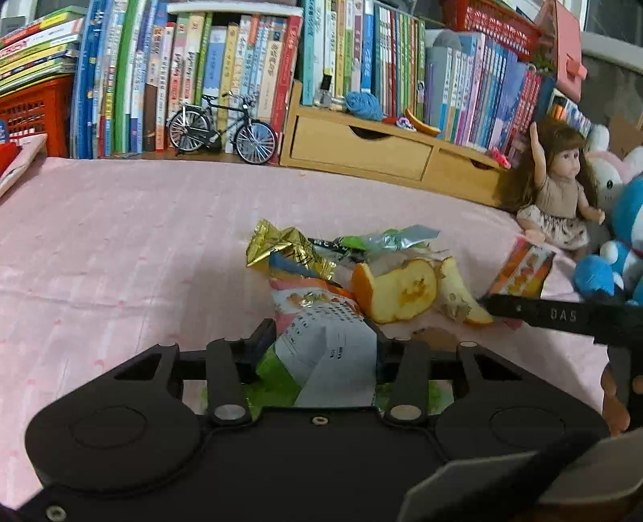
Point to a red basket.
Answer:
[28, 112]

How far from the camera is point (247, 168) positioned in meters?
0.408

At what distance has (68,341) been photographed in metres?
0.134

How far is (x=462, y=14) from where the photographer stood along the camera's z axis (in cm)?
39.3

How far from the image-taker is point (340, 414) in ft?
0.201

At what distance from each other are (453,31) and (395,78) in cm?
18.4

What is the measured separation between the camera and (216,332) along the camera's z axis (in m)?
0.177

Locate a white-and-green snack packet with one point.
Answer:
(325, 357)

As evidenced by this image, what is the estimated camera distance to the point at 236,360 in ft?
0.295

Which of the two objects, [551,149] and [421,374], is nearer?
[421,374]

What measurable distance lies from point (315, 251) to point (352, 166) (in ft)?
0.960

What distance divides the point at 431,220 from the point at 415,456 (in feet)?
1.248

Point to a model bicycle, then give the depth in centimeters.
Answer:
(223, 126), 42.3 centimeters

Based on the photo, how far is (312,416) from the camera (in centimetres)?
6.0

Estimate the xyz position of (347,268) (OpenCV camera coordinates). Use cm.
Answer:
(2.3, 1.2, 24.7)

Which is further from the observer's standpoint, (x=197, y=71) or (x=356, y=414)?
(x=197, y=71)

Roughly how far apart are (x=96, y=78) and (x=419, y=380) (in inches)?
20.60

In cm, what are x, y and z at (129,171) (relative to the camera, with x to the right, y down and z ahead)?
(-25.6, -11.0, 33.6)

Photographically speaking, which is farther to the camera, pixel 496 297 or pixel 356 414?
pixel 496 297

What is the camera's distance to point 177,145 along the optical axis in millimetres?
415

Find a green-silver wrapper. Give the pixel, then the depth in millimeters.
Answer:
[382,240], 253 millimeters

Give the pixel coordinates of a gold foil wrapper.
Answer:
(287,250)
